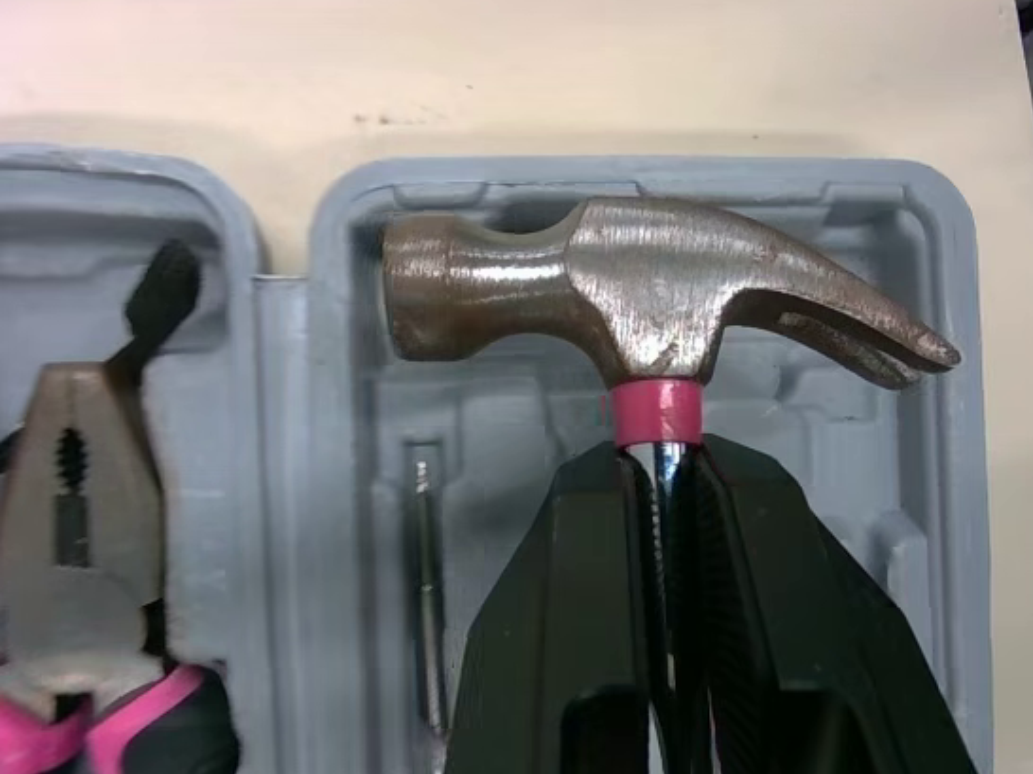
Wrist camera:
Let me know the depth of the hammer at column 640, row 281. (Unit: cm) 9.7 cm
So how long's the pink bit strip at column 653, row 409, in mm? 12 mm
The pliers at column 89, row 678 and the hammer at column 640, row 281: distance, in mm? 123 mm
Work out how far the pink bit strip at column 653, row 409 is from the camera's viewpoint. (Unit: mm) 97 mm
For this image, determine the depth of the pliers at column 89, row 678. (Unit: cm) 13.3 cm
